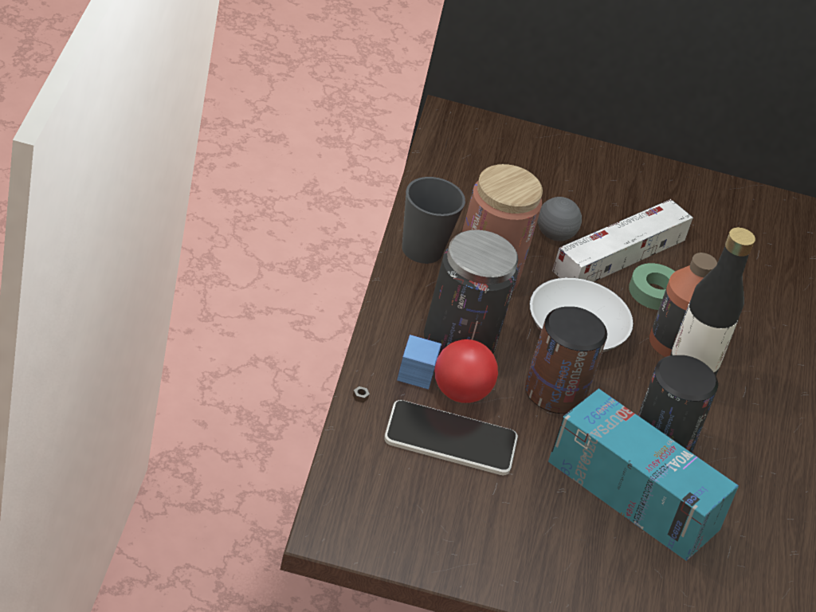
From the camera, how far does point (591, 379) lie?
249.1cm

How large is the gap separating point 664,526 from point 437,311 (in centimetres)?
36.9

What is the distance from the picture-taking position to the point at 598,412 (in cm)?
241.3

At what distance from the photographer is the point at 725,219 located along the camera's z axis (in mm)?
2845

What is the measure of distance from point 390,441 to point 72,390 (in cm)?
40.8

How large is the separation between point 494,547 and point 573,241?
21.83 inches

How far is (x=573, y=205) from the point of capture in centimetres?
271.7

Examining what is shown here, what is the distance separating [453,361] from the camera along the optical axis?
244.9 cm

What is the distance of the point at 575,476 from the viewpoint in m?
2.43

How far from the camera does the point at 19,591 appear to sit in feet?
8.40

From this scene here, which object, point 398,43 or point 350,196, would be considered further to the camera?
point 398,43

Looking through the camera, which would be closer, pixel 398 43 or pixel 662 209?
pixel 662 209

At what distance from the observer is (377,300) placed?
2.60m

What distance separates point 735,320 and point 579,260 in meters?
0.24

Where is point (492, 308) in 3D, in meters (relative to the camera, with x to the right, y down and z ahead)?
(0.098, 0.003, 2.480)

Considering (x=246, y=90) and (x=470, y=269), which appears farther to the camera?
(x=246, y=90)

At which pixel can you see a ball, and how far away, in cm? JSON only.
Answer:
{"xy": [559, 218], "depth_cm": 270.6}

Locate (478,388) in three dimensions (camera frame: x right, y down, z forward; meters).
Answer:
(0.080, 0.094, 2.451)
